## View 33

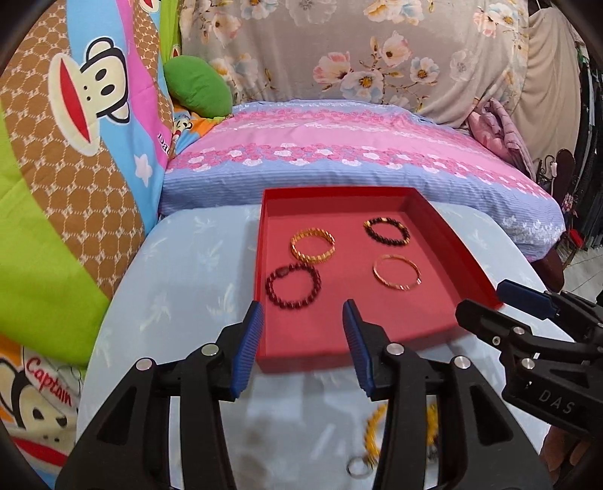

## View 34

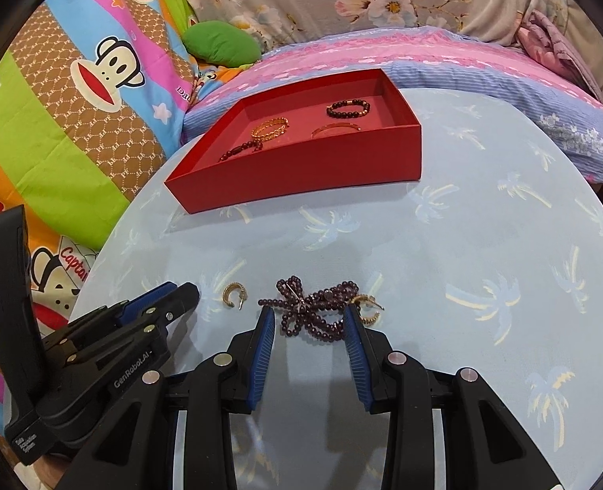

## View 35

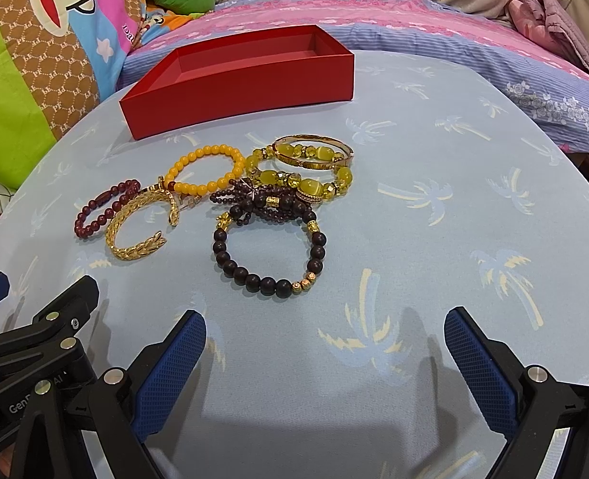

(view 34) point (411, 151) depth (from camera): 158 mm.
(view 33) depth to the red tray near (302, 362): 155 mm.
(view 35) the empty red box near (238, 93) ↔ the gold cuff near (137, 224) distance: 153 mm.
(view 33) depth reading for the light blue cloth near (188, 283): 252 mm.
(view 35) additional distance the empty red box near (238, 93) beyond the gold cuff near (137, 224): 63 mm.
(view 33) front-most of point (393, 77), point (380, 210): Point (380, 210).
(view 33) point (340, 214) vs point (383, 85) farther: Point (383, 85).
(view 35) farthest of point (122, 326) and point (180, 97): Point (180, 97).
